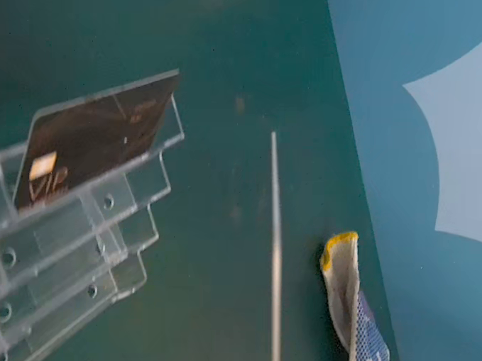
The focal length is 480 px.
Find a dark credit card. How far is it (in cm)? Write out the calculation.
Location: (87, 135)
Edges: (20, 168), (174, 90)
Apparent size = sqrt((174 - 20)^2 + (168 - 90)^2) = 173 px
Physical size: about 7.7 cm
Distance from the camera = focal length * physical size / apparent size = 480 * 7.7 / 173 = 21.4 cm
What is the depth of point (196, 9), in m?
0.43
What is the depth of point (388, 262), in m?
0.71
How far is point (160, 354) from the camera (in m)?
0.33
